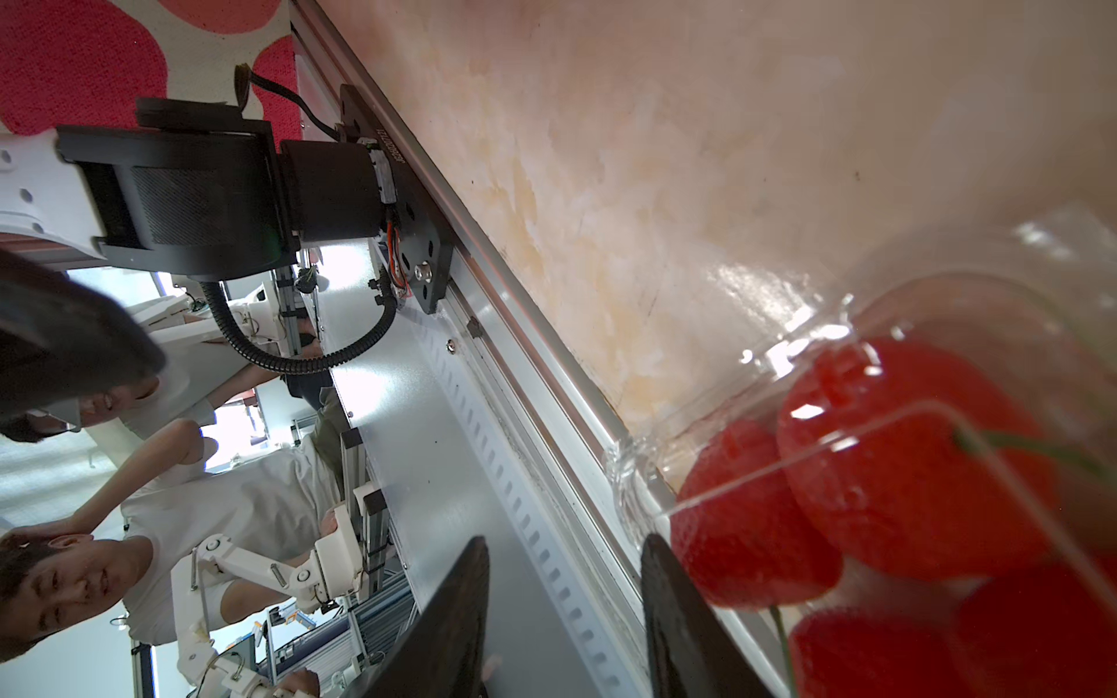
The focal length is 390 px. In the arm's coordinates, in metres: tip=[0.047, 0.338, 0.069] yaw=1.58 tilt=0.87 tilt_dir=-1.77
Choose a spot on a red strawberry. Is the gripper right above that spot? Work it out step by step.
Red strawberry: at (750, 548)
Where the gripper would land: (694, 466)
Offset right in the image ~ 0.032 m
Offset up in the image ~ 0.013 m (as if seen from straight overhead; perspective puts the point's pixel below the landing spot)
Image right, in the arm's axes = (cos(yaw), sin(yaw)) = (cos(1.58), sin(1.58)) = (-0.009, 1.000)
Image up, in the arm's axes = (-sin(yaw), cos(yaw)) = (-1.000, -0.009)
Move = offset right * image right + offset up * image up = 0.032 * (-0.009, 1.000) + 0.013 * (-1.000, -0.009) = (-0.013, 0.032) m
Goal = tip + move = (0.047, 0.338) + (-0.013, 0.032) = (0.034, 0.370) m
Length of the move = sqrt((-0.013)**2 + 0.032**2) = 0.035 m
Lined up (within 0.02 m)? 0.035 >= 0.02, so no
